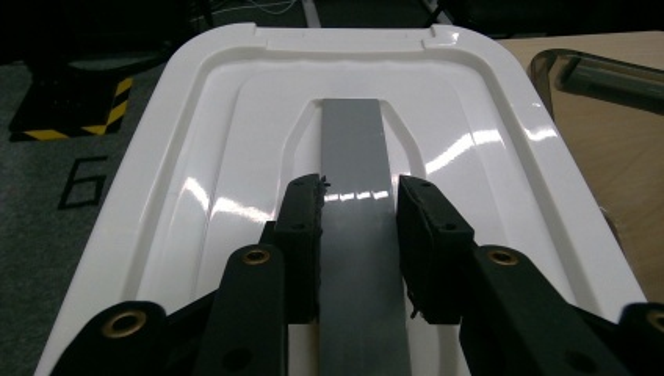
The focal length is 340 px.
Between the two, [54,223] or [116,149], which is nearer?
[54,223]

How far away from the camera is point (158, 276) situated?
0.353 feet

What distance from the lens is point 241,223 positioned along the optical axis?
0.12m

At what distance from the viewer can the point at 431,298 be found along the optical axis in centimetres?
7.8

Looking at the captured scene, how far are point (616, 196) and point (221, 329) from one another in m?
0.38

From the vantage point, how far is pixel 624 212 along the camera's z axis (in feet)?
1.04

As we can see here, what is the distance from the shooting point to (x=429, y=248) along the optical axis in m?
0.08

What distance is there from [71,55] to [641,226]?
1.78 m

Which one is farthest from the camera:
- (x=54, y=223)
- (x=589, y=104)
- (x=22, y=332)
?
(x=54, y=223)

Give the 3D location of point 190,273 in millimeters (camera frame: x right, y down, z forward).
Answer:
(-46, 28, 110)

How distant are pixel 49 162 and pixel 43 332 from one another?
22.46 inches

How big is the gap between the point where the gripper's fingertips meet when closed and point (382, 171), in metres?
0.02

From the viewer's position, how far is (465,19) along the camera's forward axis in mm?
1107

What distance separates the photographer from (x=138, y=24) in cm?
140.1

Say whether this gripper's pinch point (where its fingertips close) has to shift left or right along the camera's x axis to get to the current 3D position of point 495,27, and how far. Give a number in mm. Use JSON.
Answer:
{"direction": "right", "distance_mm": 540}

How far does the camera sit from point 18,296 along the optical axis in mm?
833

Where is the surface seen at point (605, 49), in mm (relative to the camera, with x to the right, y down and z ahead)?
(440, -224, 543)

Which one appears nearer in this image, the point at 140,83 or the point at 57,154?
the point at 57,154

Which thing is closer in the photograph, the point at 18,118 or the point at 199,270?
the point at 199,270

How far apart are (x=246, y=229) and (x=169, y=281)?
3.0 centimetres

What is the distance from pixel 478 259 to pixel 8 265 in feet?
3.93

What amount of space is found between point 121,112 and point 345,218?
142.1cm

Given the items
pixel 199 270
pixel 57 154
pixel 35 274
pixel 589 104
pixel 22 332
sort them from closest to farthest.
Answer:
pixel 199 270
pixel 589 104
pixel 22 332
pixel 35 274
pixel 57 154

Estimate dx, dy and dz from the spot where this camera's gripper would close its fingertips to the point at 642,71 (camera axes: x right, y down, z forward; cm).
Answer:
(21.9, -9.4, 13.5)

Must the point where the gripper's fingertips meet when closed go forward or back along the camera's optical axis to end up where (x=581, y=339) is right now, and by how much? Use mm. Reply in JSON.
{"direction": "back", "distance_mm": 64}

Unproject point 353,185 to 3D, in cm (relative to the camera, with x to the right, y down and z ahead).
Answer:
(0.8, -0.1, 12.2)

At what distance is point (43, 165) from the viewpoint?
3.544 feet
